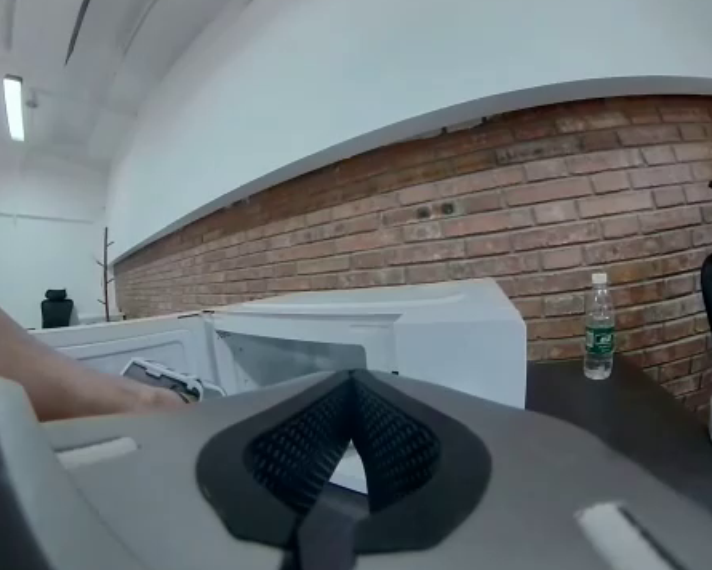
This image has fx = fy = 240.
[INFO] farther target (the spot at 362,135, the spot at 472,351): The spot at 362,135.
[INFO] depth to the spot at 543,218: 51.2cm.
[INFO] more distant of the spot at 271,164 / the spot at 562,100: The spot at 271,164.
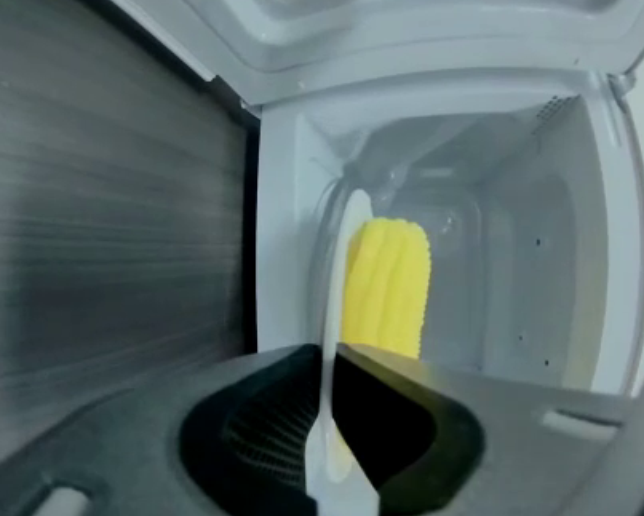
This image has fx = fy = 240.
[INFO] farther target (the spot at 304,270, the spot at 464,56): The spot at 304,270.
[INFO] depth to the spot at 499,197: 25.3cm.
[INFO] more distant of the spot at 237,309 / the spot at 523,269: The spot at 523,269.
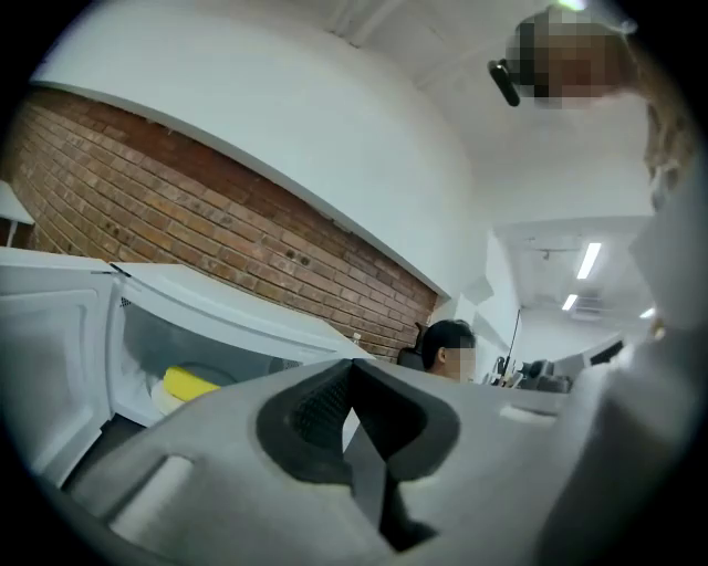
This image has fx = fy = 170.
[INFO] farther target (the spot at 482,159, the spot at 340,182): The spot at 482,159.
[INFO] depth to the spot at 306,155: 54.0cm.
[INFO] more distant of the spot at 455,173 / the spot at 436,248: The spot at 455,173.
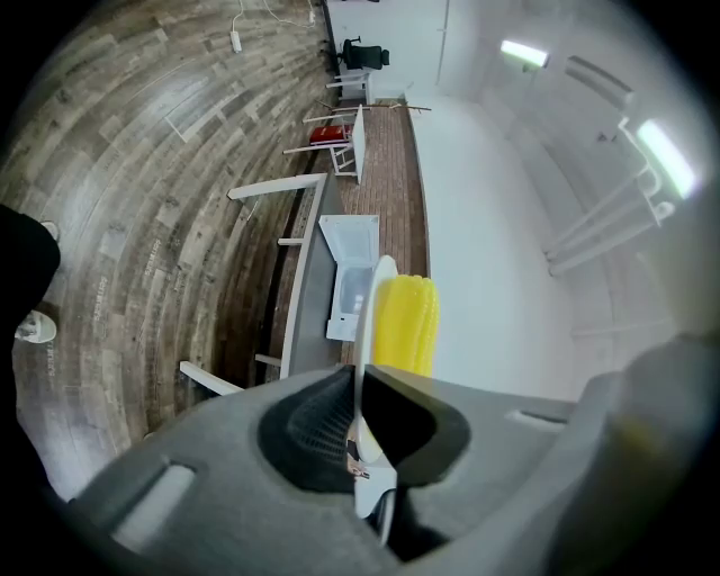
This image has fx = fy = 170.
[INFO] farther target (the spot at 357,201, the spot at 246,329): The spot at 357,201.
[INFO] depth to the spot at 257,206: 119.0cm.
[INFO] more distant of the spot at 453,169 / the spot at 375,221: The spot at 453,169.
